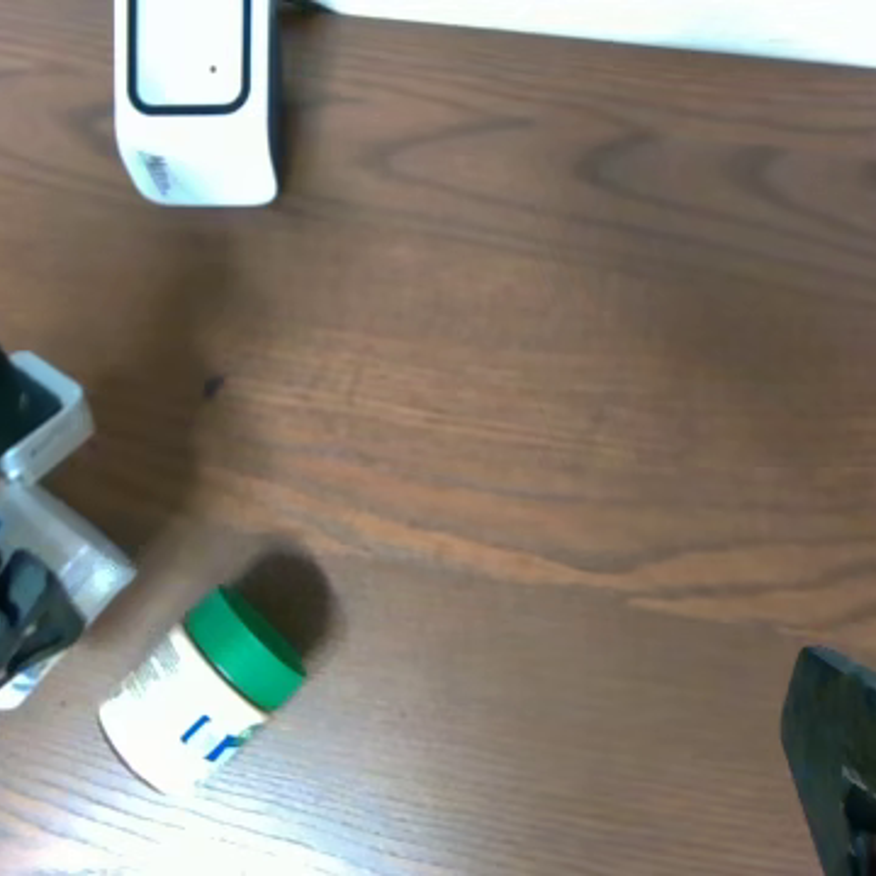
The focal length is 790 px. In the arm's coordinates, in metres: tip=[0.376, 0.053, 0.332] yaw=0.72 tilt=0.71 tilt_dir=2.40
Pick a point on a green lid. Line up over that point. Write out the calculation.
Green lid: pixel (246, 648)
Where the gripper would land: (430, 677)
Offset right in the picture ≈ -0.085 m
Offset up in the picture ≈ 0.014 m
Picture right, in the arm's axes = (cos(yaw), sin(yaw)) = (cos(0.72), sin(0.72)) = (0.752, 0.659)
Picture up, in the arm's axes = (-sin(yaw), cos(yaw)) = (-0.659, 0.752)
Move = offset right × picture right + offset up × picture up = -0.085 × (0.752, 0.659) + 0.014 × (-0.659, 0.752) = (-0.073, -0.045) m
Target = tip + move = (0.376, 0.053) + (-0.073, -0.045) = (0.303, 0.008) m
Distance to move = √((-0.073)² + (-0.045)²) = 0.086 m
Lined up before moving (within 0.02 m)? 0.086 ≥ 0.02, so no
